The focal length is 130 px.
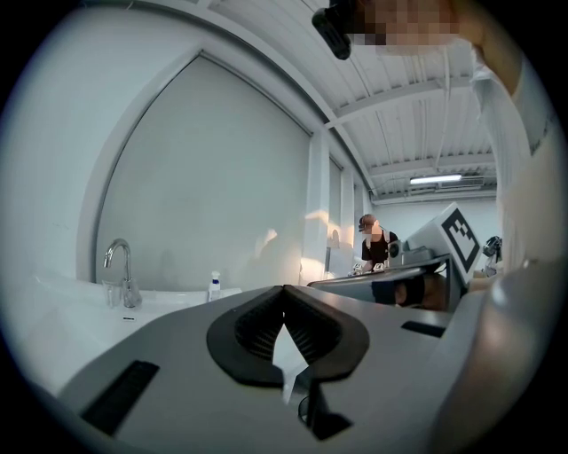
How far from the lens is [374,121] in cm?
143.0

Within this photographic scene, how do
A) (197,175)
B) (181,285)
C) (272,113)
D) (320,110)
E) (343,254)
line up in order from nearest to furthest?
1. (181,285)
2. (197,175)
3. (272,113)
4. (320,110)
5. (343,254)

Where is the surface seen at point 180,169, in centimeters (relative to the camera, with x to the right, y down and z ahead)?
(-56.5, -31.0, 59.7)

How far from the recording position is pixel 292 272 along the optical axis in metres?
1.230

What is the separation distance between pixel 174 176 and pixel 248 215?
1.704 ft

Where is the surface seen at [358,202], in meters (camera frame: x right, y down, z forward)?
(1.689, -0.526, 2.758)

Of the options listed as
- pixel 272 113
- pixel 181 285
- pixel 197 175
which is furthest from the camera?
pixel 272 113

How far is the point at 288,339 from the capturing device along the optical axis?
0.366 metres

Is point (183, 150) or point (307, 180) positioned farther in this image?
point (307, 180)

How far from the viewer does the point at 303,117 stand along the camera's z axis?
1.322 meters

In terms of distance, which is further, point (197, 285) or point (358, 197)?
point (358, 197)

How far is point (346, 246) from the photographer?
6.645ft

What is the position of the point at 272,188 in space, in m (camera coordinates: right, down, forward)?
(-0.093, -0.311, 1.077)

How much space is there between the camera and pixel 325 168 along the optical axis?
145.5 cm

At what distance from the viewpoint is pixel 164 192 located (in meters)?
0.543

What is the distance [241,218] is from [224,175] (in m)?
0.309

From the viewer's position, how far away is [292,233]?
124.6 cm

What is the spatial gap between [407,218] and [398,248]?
4.443m

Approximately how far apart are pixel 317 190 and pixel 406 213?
3597mm

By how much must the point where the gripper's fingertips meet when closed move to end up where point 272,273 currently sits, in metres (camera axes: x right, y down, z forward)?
(-0.093, 0.341, 0.948)

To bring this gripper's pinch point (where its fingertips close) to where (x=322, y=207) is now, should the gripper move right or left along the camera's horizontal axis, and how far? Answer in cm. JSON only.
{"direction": "right", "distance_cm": 40.4}

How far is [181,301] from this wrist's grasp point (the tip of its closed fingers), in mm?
613

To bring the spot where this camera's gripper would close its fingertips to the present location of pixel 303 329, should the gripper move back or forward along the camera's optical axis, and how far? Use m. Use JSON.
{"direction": "back", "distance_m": 0.029}

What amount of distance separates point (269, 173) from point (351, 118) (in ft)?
4.451

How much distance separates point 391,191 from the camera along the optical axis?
3342mm

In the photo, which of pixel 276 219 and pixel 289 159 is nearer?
pixel 276 219

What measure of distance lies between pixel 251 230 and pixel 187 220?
42.2 cm
